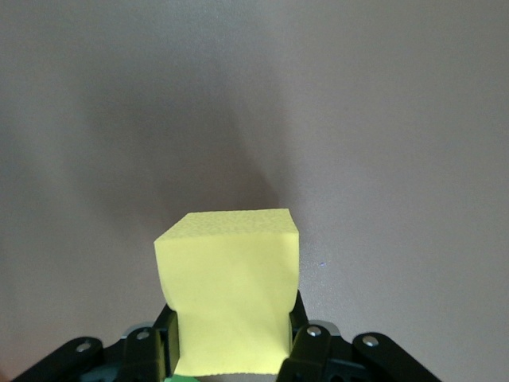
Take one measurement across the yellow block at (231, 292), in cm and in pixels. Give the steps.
Physical span ~ 5.5 cm
Endpoints: (164, 296), (296, 290)
Apparent span = sqrt((296 - 164)**2 + (296 - 290)**2) = 132 px
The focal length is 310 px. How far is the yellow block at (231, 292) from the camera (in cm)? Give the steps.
Depth = focal length * physical span / apparent span = 310 * 5.5 / 132 = 12.9 cm
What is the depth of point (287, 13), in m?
0.199
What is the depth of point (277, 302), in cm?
12.6
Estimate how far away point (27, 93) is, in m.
0.196
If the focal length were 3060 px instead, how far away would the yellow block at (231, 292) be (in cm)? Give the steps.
Depth = focal length * physical span / apparent span = 3060 * 5.5 / 132 = 127.5 cm
